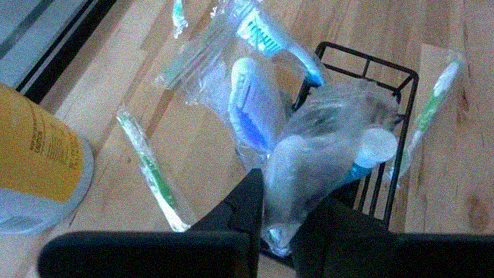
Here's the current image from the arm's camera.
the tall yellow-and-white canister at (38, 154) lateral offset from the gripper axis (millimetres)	left: 166
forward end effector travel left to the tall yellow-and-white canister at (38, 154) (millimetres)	72
